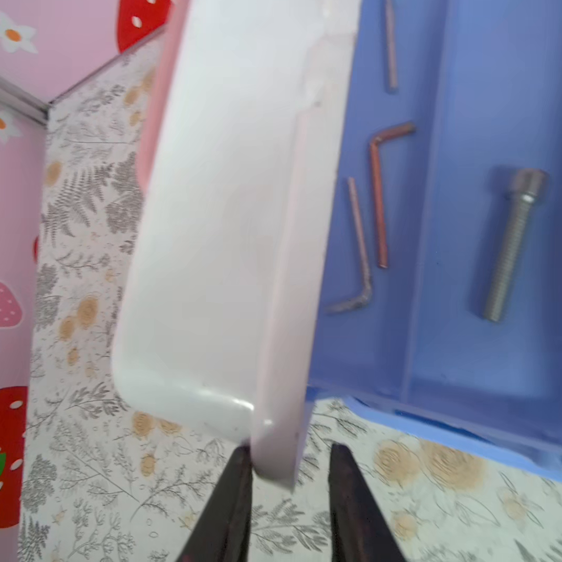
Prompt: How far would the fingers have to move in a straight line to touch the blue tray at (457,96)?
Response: about 19.1 cm

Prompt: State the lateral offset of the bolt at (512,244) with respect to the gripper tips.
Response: right by 10.4 cm

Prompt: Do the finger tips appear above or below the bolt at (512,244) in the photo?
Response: below

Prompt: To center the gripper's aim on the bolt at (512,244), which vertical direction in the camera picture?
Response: up

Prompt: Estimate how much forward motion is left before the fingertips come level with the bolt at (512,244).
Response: about 8.6 cm

